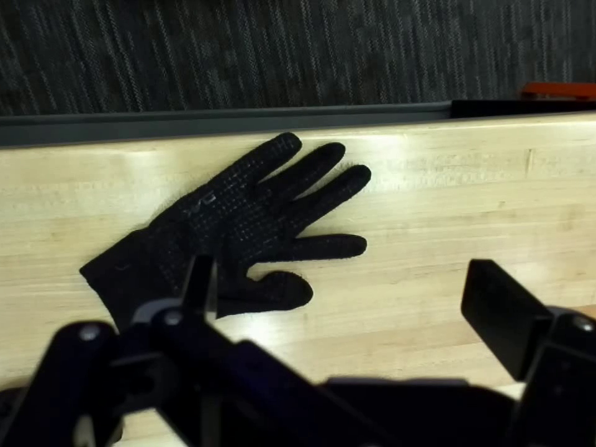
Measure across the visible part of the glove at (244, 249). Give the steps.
Actual span ≈ 12.1 cm
Edge pixels: (201, 186), (284, 309)
Span in pixels = √((284 − 201)² + (309 − 186)²) = 148 px
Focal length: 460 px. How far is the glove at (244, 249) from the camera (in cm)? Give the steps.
Depth = focal length × actual span / span in pixels = 460 × 12.1 / 148 = 37.6 cm
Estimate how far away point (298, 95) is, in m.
1.163
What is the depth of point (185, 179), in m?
0.353
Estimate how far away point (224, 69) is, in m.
1.116
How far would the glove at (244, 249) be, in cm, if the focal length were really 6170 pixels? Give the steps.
Depth = focal length × actual span / span in pixels = 6170 × 12.1 / 148 = 504.4 cm
